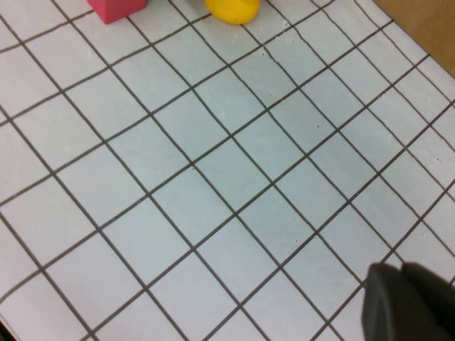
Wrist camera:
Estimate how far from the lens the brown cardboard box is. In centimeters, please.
About 39.8 cm

